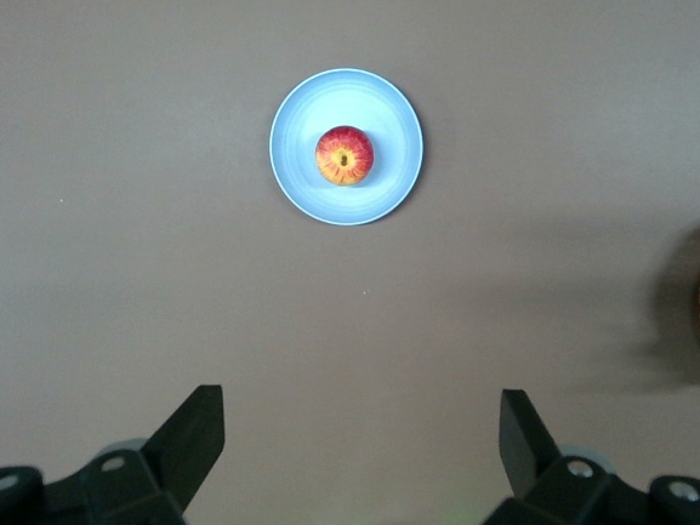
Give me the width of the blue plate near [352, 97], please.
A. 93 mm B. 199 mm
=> B
